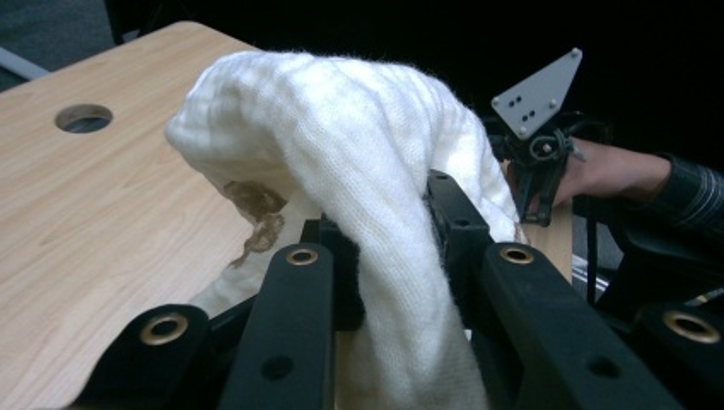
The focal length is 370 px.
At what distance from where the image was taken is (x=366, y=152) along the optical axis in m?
0.09

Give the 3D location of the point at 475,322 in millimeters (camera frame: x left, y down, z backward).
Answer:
(-26, 27, -84)

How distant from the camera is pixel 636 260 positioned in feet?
1.46

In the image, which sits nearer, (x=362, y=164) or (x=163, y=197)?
(x=362, y=164)

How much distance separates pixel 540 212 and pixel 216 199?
311 mm

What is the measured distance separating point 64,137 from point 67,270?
15.8cm

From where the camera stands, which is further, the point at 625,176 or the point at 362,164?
the point at 625,176

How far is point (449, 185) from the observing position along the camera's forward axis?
0.339ft

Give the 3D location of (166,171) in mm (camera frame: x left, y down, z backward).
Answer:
(188, -32, -357)

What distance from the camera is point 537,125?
1.152 ft

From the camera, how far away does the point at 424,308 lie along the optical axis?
0.253 ft

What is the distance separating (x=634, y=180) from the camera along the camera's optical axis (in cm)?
39.3

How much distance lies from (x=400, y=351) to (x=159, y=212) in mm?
309

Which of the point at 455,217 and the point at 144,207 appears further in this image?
the point at 144,207

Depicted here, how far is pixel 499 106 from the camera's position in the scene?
0.40 m

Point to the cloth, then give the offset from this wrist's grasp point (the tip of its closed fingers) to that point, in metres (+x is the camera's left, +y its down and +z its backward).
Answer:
(359, 171), offset (0.011, -0.014, 0.028)

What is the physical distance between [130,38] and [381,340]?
159.5cm

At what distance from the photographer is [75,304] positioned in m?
0.26
